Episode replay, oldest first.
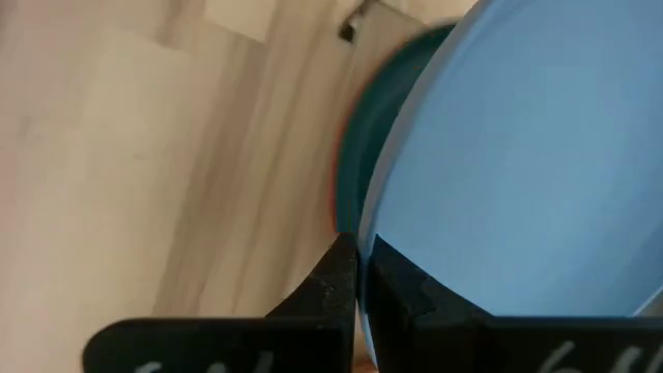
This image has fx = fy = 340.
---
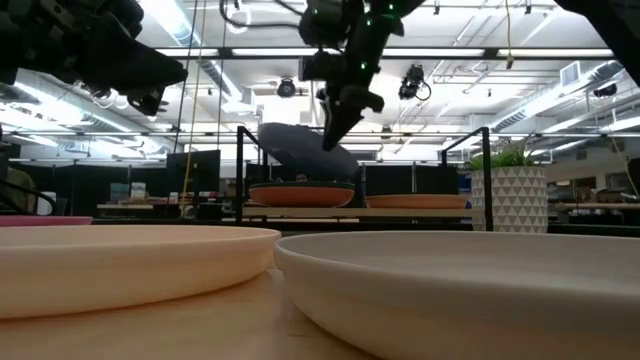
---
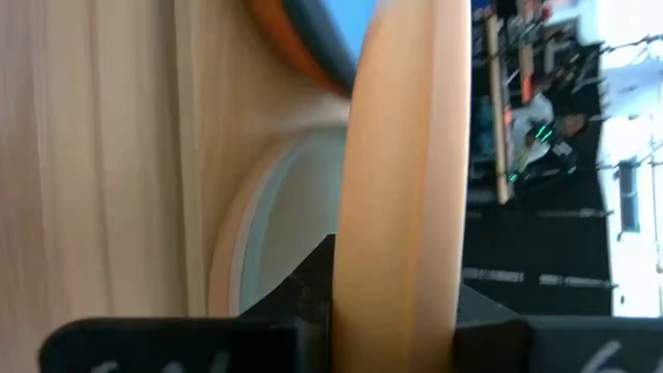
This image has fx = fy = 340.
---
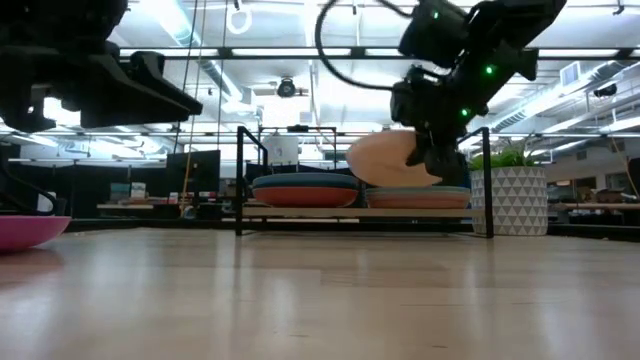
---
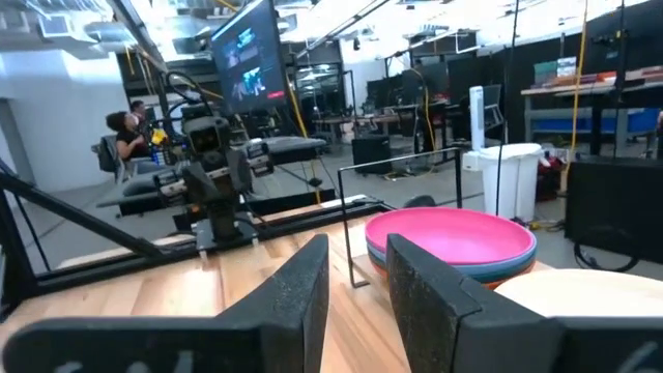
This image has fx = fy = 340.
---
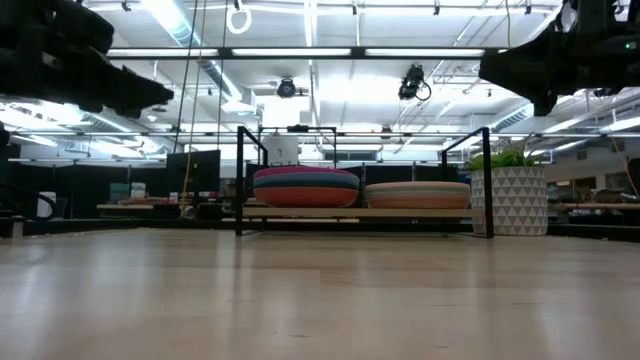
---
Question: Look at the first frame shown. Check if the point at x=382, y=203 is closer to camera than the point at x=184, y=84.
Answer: Yes

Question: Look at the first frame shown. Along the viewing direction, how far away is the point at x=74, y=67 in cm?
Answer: Close to 18.8cm.

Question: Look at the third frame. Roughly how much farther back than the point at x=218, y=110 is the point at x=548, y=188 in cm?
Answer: That's about 265.8cm.

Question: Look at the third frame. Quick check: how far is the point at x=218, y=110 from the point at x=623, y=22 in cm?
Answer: 353.6cm

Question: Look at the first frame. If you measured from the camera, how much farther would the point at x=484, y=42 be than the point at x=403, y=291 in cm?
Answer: 3.1cm more distance.

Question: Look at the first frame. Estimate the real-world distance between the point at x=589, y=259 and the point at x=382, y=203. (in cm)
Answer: Around 12.7cm.

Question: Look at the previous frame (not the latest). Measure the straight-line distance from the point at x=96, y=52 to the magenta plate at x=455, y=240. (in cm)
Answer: roughly 565.1cm

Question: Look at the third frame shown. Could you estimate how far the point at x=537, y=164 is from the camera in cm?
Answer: Roughly 283.6cm.

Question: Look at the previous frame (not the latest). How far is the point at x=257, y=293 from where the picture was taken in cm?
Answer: The camera is 6.7cm from the point at x=257, y=293.

